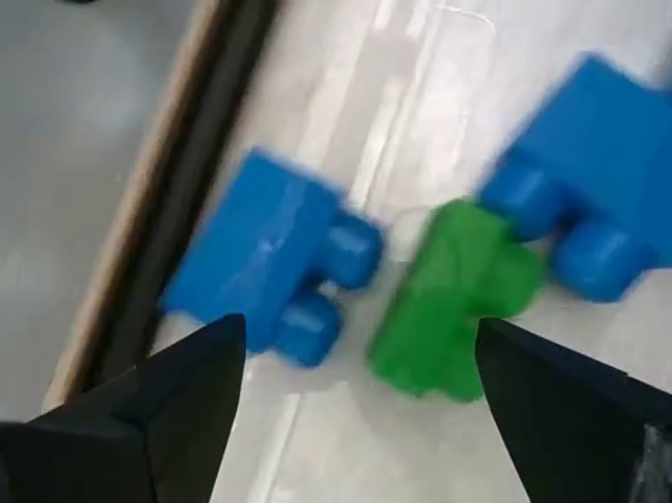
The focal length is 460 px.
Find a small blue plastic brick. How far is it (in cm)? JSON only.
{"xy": [267, 273], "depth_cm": 15.3}
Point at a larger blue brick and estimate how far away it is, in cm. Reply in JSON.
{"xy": [644, 157], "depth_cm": 13.8}
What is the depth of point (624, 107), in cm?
14.0
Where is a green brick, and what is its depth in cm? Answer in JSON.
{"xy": [452, 296], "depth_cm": 14.3}
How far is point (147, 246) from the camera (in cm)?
18.0
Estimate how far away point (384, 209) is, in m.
0.181
